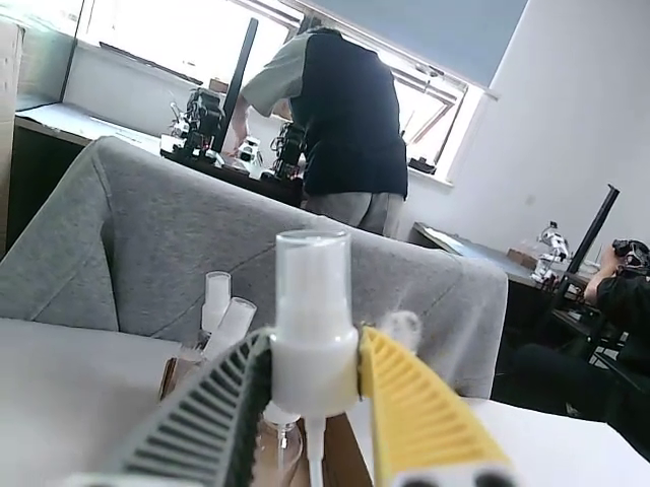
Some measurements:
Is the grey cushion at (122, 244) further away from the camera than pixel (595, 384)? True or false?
false
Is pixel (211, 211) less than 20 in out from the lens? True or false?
true
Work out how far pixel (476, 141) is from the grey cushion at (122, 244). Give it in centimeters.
218.2 cm
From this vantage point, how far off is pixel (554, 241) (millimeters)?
2162 mm
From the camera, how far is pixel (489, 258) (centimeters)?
214.2 cm
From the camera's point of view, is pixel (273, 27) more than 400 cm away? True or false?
false
